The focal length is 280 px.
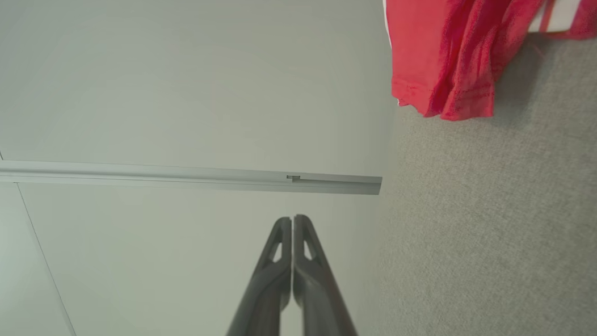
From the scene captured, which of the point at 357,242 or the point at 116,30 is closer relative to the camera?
the point at 116,30

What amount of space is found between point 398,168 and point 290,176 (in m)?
0.402

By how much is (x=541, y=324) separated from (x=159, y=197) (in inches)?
30.04

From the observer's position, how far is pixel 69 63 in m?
0.579

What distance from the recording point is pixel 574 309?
0.124 meters

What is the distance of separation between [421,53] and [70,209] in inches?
33.38

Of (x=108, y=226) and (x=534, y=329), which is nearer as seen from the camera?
(x=534, y=329)

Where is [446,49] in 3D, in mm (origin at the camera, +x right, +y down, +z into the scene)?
(84, -67, 168)

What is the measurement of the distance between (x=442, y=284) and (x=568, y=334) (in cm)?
10.2

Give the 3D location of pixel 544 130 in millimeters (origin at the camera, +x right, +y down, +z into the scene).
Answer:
(134, -20, 157)

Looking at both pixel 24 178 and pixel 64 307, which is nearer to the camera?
pixel 24 178

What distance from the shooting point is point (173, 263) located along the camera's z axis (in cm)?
77.3

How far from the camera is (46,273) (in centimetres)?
73.8

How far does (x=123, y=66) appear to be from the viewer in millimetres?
606

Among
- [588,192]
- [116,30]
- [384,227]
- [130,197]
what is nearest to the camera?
[588,192]

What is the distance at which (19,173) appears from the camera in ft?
2.119

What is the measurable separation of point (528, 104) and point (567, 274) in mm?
97

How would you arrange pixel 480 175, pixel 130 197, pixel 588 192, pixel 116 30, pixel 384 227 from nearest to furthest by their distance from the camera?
pixel 588 192 < pixel 480 175 < pixel 384 227 < pixel 116 30 < pixel 130 197

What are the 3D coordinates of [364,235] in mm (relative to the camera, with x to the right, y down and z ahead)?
(187, 194, 796)

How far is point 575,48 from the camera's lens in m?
0.146

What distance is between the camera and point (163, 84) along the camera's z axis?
0.647 metres

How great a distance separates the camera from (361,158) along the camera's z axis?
0.720 meters

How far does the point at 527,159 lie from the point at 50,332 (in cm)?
122.5
